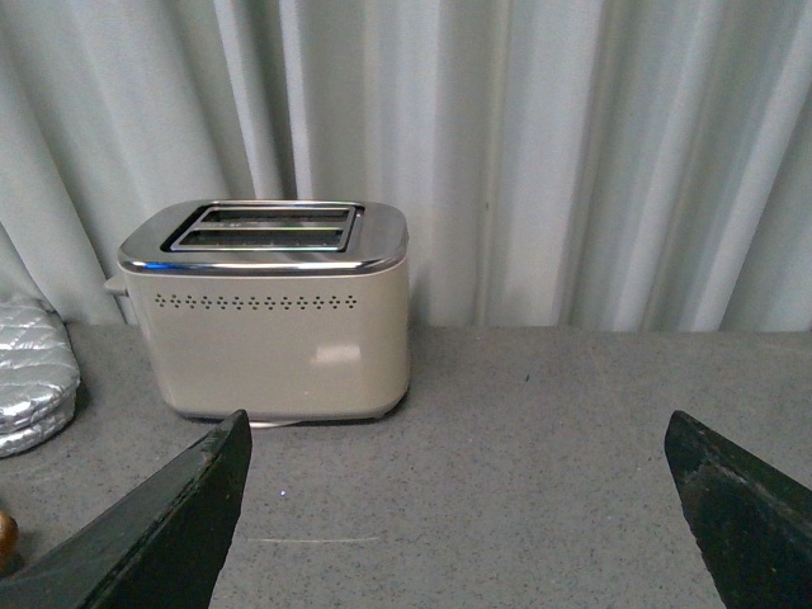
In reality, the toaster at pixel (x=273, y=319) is 23.4 centimetres wide.
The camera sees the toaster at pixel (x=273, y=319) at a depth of 42.3 centimetres.
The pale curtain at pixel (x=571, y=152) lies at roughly 53.6 centimetres from the camera.
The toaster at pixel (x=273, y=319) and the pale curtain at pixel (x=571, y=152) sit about 35.5 centimetres from each other.
